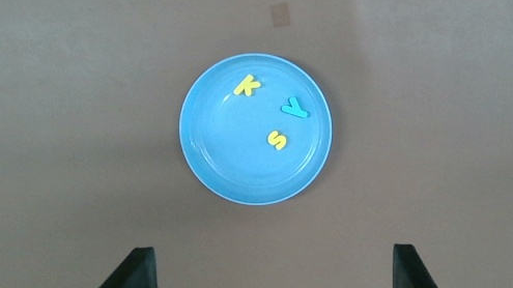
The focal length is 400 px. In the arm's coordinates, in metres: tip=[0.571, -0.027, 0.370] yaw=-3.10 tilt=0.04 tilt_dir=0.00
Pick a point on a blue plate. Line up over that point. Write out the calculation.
Blue plate: pixel (217, 161)
Spot straight below the gripper: (304, 124)
Error right in the image ≈ -0.119 m
Error up in the image ≈ -0.047 m
Image right, in the arm's axes = (cos(yaw), sin(yaw)) = (cos(-3.10), sin(-3.10)) = (-0.999, -0.042)
Image up, in the arm's axes = (-sin(yaw), cos(yaw)) = (0.042, -0.999)
Move = error right × image right + error up × image up = -0.119 × (-0.999, -0.042) + (-0.047) × (0.042, -0.999) = (0.117, 0.052) m
New position = tip + move = (0.571, -0.027) + (0.117, 0.052) = (0.688, 0.025) m
Distance to move = √(0.117² + 0.052²) = 0.128 m
Lined up to begin with (within 0.02 m)? 0.128 ≥ 0.02, so no
